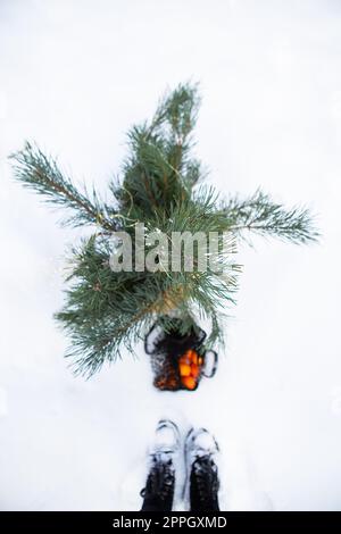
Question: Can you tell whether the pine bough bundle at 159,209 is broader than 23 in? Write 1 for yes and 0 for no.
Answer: 1

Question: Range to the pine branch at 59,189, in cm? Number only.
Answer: 110.4

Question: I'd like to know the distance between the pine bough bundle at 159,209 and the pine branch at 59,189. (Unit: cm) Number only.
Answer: 31.0

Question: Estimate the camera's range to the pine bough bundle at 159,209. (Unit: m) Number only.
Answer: 1.175

